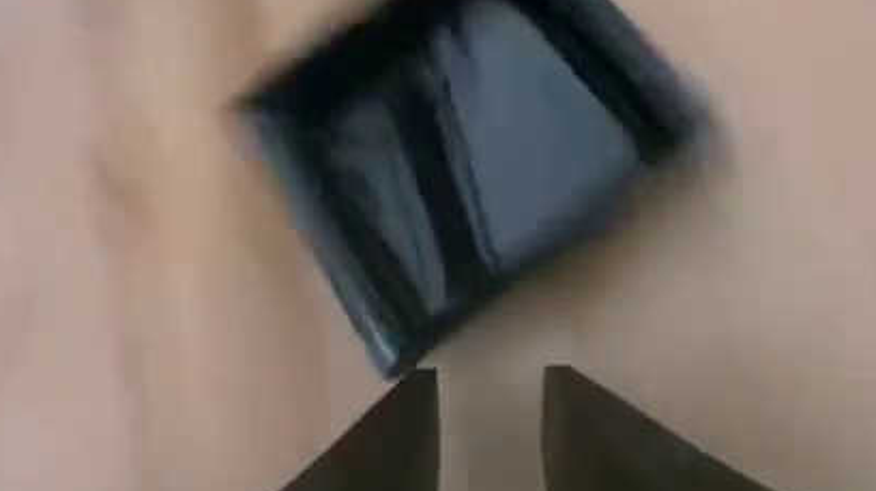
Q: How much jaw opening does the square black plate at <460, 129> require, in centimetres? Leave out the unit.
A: 6.3
